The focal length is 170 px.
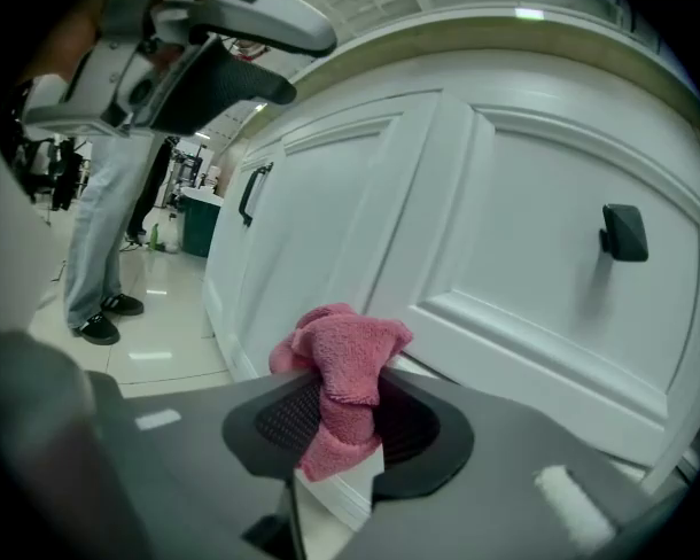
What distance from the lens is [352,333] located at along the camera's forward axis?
9.3 cm

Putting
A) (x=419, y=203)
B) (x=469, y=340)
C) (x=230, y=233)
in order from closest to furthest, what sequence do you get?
(x=469, y=340) < (x=419, y=203) < (x=230, y=233)

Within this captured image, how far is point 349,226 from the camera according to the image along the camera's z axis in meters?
0.15

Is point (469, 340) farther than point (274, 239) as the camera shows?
No

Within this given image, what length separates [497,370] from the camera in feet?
0.23

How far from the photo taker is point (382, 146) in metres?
0.13

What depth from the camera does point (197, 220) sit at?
47.47 inches

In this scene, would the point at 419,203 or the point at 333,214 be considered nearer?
the point at 419,203

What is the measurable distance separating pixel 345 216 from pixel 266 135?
0.40m

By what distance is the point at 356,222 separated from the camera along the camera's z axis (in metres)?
0.14

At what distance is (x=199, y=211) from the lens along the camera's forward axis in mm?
1181

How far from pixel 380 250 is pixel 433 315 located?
0.188 feet

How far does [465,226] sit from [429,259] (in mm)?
30

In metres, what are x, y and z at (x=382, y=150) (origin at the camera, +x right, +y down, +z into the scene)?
(0.029, -0.113, 0.130)

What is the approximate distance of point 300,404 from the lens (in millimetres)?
74

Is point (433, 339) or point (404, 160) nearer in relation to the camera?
point (433, 339)

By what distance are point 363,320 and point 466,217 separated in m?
0.09

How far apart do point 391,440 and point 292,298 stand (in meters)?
0.16

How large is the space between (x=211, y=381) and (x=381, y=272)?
1.917 ft

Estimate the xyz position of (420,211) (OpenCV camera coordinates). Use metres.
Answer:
(0.047, -0.046, 0.107)

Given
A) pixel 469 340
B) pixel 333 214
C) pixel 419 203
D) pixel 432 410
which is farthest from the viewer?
pixel 333 214

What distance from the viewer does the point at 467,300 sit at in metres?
0.09

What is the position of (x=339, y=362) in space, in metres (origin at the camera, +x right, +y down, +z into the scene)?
(-0.006, 0.045, 0.089)
